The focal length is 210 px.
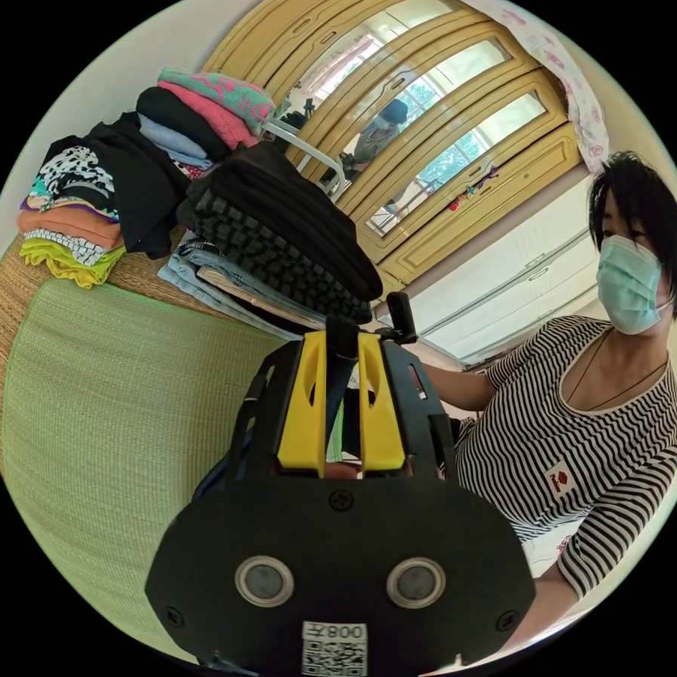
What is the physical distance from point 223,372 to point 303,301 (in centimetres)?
21.7

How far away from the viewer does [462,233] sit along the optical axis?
1.139 m

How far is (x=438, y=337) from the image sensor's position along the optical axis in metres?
2.125

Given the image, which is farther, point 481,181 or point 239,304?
point 481,181

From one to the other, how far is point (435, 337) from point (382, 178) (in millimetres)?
1683

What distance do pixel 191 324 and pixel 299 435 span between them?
439 mm

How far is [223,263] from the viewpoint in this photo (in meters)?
0.344

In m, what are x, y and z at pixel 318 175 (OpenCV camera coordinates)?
(-0.111, -0.854, 0.916)

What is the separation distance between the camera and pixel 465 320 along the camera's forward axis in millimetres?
1841

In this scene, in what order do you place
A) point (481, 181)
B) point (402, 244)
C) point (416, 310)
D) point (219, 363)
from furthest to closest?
1. point (416, 310)
2. point (402, 244)
3. point (481, 181)
4. point (219, 363)

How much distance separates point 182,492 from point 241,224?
1.468 ft

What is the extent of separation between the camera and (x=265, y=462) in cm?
6.0

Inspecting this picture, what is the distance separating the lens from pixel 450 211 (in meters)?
1.006

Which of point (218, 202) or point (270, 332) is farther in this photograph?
point (270, 332)

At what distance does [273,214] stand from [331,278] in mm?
154

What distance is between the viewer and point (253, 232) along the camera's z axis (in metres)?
0.292

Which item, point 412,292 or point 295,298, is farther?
point 412,292

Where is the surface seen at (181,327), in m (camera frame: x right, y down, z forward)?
(-0.327, -0.024, 0.368)

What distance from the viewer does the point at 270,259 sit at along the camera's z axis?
33.9 cm

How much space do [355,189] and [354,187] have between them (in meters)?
0.012

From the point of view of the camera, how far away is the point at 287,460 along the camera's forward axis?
6.2 cm

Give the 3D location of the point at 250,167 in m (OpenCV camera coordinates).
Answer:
(-0.131, -0.250, 0.233)

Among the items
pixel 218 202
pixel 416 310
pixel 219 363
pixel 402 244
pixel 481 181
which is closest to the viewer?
pixel 218 202
